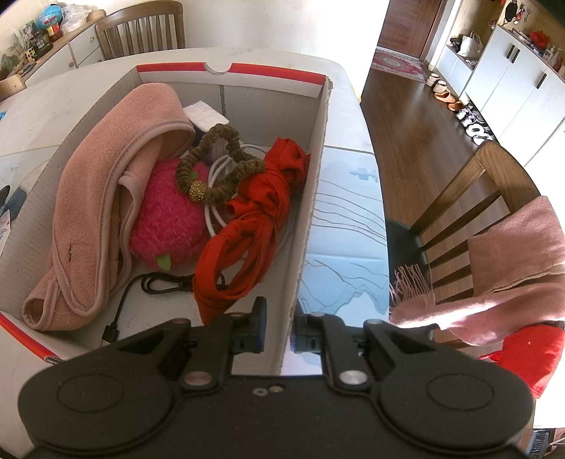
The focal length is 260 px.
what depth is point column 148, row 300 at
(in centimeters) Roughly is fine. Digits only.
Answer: 20
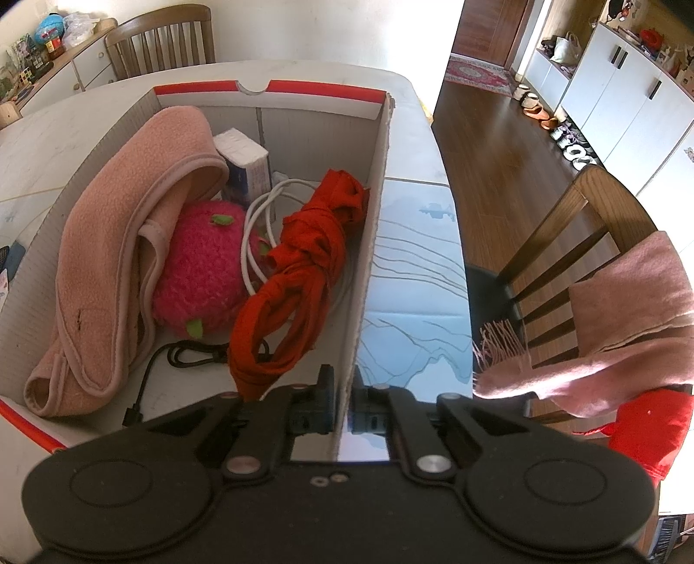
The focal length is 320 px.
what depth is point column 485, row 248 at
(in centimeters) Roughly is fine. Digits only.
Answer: 119
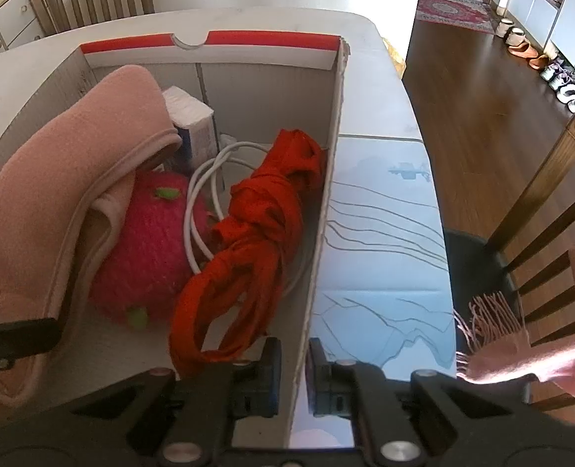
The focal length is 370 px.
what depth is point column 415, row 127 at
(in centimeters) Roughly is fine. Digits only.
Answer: 32
